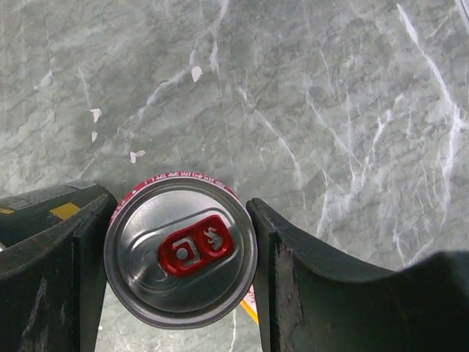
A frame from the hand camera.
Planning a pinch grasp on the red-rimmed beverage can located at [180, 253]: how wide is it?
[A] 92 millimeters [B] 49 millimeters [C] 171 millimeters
[B] 49 millimeters
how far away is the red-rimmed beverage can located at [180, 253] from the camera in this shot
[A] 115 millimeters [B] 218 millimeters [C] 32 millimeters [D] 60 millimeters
[A] 115 millimeters
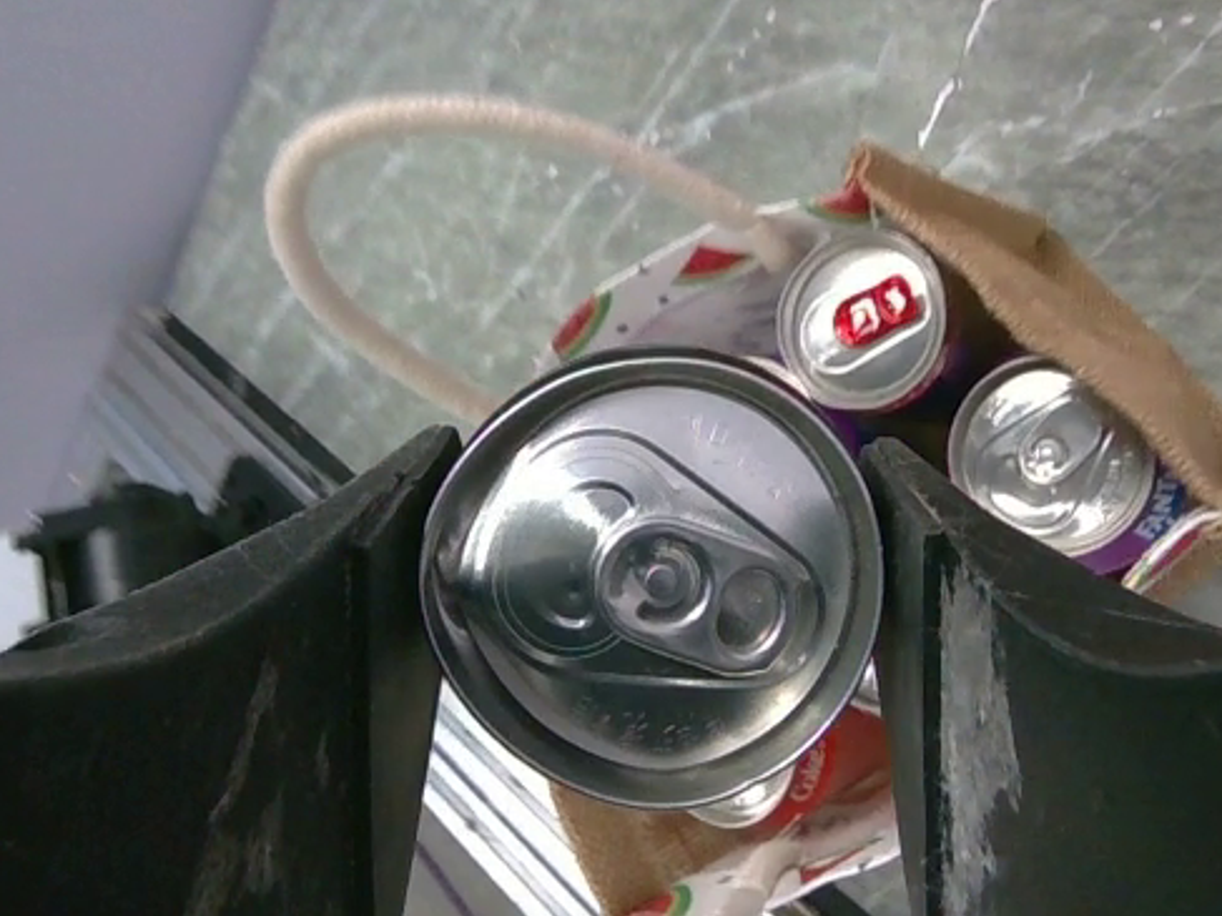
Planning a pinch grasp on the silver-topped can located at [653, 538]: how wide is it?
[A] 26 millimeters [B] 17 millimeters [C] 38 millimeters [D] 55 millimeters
[D] 55 millimeters
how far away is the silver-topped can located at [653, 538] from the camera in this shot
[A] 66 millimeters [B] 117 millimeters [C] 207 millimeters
[B] 117 millimeters
